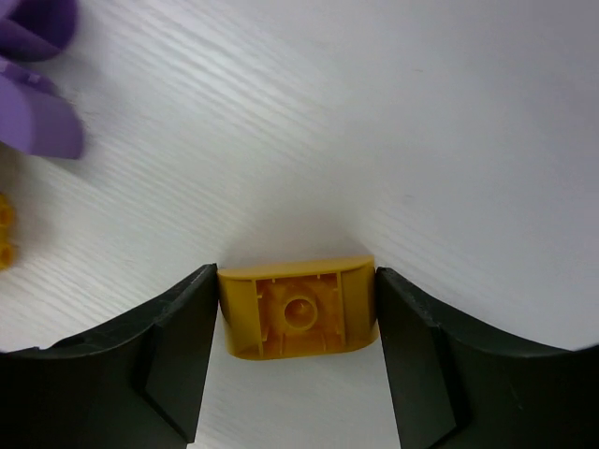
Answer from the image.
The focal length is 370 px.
Not the pixel distance, the real one: how far is the spot at pixel (287, 234) from the spot at pixel (564, 320), in m?
approximately 0.131 m
Is it the spot at pixel (504, 382) or the spot at pixel (266, 97) that's closer to the camera?
the spot at pixel (504, 382)
In this picture, how far from the camera is the spot at pixel (85, 278), in m?
approximately 0.152 m
depth of the spot at pixel (174, 270)
Answer in m.
approximately 0.154 m
Along the viewing direction, how far away is the spot at pixel (564, 320), in m?
approximately 0.165 m
How far from the camera would you say the spot at pixel (190, 86) is, in m?
approximately 0.146 m
